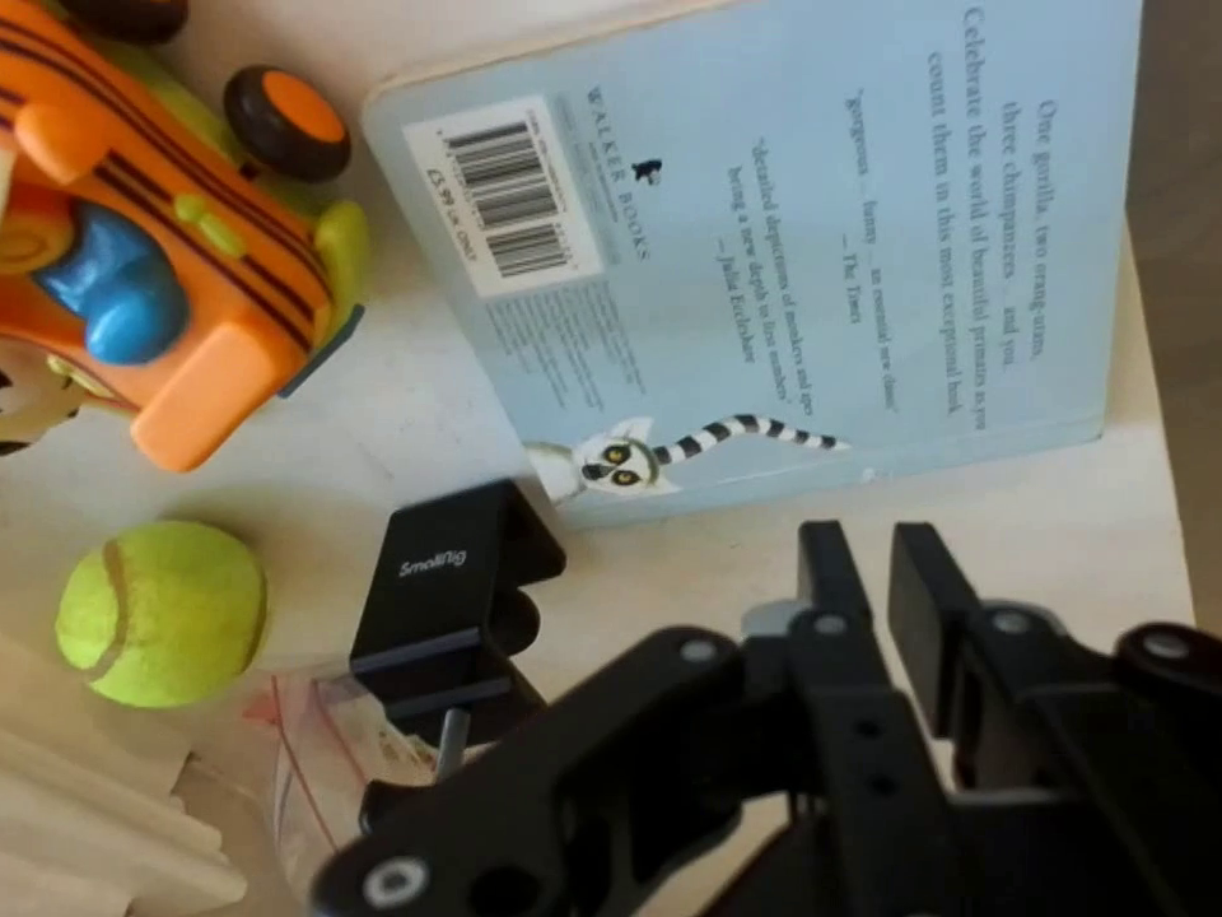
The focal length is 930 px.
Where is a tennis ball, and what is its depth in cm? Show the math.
Position in the image: (162, 613)
Edges: (161, 521), (161, 710)
Apparent size = 710 - 521 = 189 px
Real size ≈ 6.4 cm
Depth = focal length * real size / apparent size = 930 * 6.4 / 189 = 31.5 cm
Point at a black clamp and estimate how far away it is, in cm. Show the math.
Position in the image: (444, 572)
Edges: (434, 745), (478, 485)
Apparent size = sqrt((478 - 434)^2 + (745 - 485)^2) = 264 px
Real size ≈ 8.9 cm
Depth = focal length * real size / apparent size = 930 * 8.9 / 264 = 31.4 cm
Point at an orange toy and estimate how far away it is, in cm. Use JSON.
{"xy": [129, 243], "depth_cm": 19.6}
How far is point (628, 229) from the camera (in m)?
0.260
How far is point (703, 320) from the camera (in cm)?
28.3
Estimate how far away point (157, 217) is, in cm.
19.6
